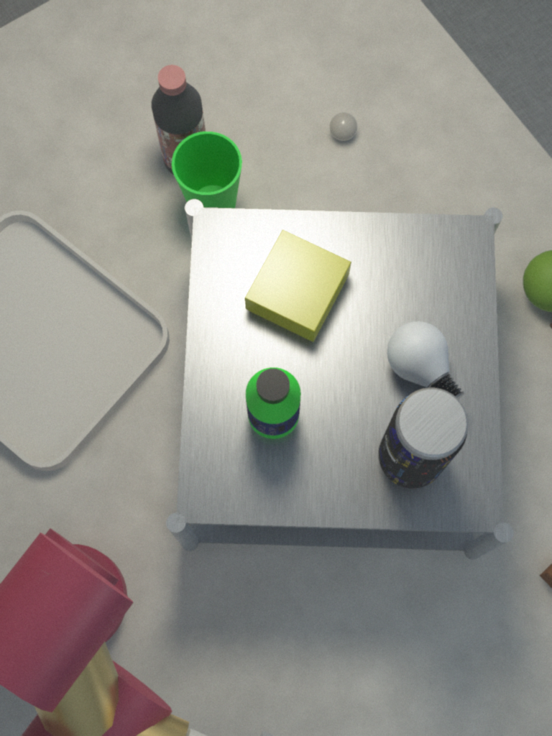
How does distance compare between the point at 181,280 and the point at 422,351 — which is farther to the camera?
the point at 181,280

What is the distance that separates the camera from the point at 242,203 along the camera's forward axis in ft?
4.156

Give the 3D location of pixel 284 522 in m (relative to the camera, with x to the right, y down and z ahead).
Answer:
(0.009, 0.150, 0.991)

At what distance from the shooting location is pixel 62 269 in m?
1.240

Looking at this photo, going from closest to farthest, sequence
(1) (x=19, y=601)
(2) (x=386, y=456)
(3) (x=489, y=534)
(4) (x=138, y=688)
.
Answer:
(1) (x=19, y=601)
(4) (x=138, y=688)
(2) (x=386, y=456)
(3) (x=489, y=534)

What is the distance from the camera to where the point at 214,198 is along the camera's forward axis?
1.162 metres

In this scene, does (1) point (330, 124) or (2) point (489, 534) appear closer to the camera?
(2) point (489, 534)

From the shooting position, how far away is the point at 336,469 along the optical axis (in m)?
1.006

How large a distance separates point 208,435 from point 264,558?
20.3 centimetres

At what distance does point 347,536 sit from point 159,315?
1.100 feet

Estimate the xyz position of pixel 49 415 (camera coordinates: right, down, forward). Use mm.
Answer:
(-263, 55, 1189)

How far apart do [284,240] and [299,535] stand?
0.335m

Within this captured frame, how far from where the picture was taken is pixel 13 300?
1.229m

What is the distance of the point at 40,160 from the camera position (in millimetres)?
1284

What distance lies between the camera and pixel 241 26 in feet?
4.388

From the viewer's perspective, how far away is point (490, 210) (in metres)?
1.083

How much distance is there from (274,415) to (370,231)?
25.4cm
